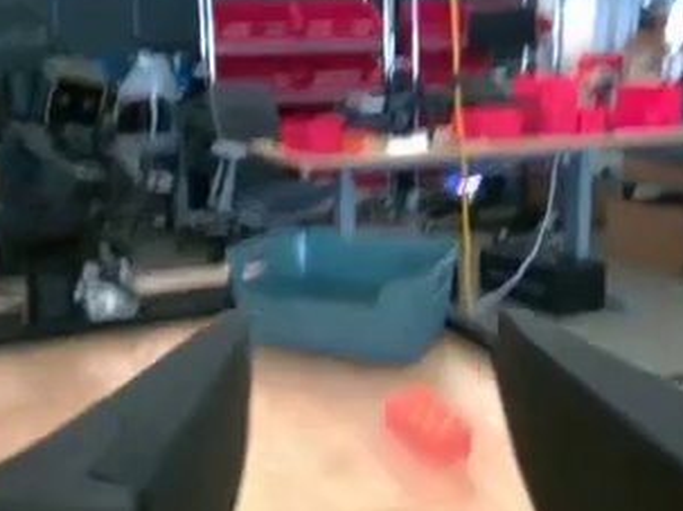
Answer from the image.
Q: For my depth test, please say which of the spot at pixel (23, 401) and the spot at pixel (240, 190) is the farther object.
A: the spot at pixel (240, 190)
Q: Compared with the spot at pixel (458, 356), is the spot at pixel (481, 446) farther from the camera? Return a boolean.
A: false
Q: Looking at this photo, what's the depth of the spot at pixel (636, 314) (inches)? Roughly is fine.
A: ~126 in
